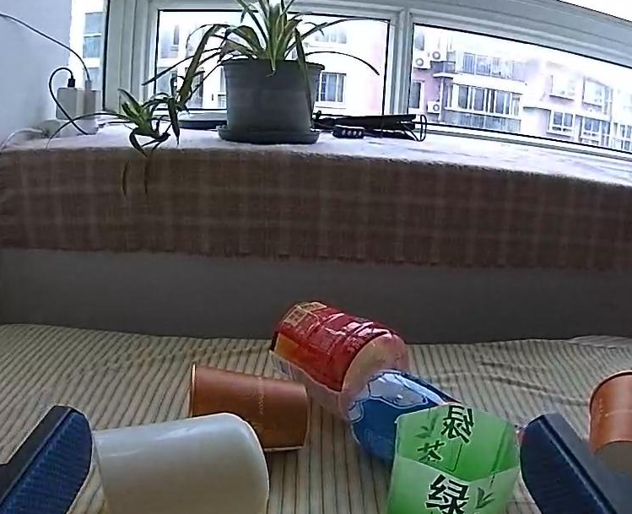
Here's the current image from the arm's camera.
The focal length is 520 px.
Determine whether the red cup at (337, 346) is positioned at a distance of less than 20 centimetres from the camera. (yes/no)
no
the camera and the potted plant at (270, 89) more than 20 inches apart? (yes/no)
yes
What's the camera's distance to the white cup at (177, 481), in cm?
25.7
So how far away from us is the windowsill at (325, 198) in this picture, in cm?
62.4
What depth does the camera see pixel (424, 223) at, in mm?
640
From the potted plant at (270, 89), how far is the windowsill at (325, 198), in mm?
180
